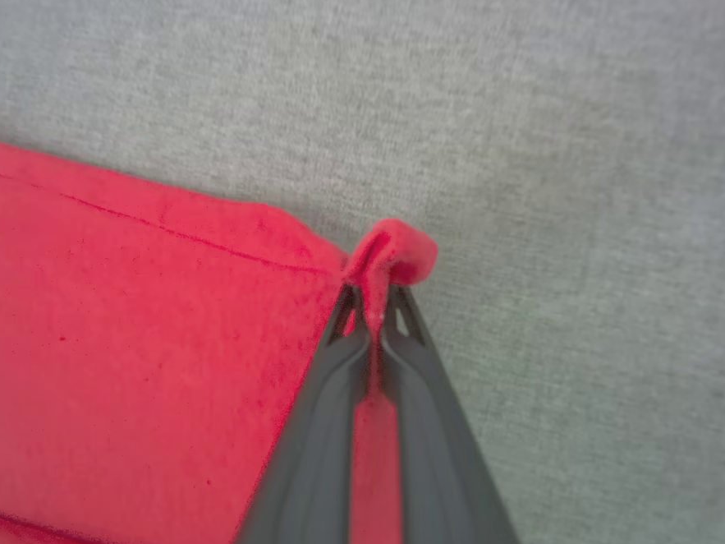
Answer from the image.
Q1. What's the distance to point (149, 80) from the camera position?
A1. About 5 in.

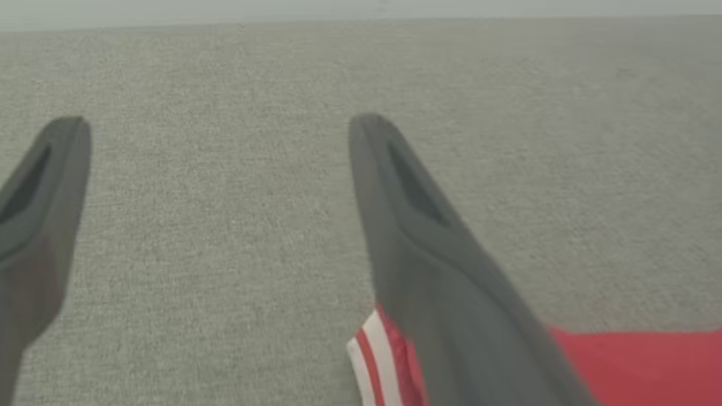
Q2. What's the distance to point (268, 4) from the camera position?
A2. About 26 in.

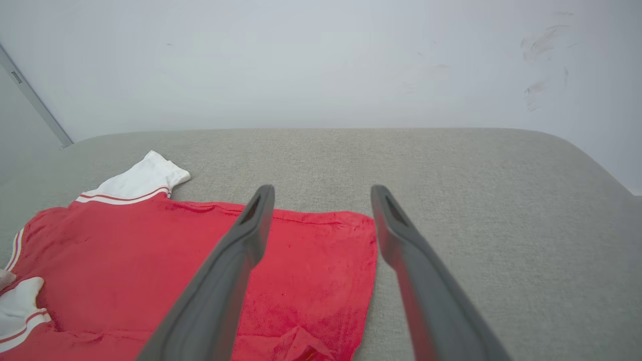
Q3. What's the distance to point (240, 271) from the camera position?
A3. About 3 in.

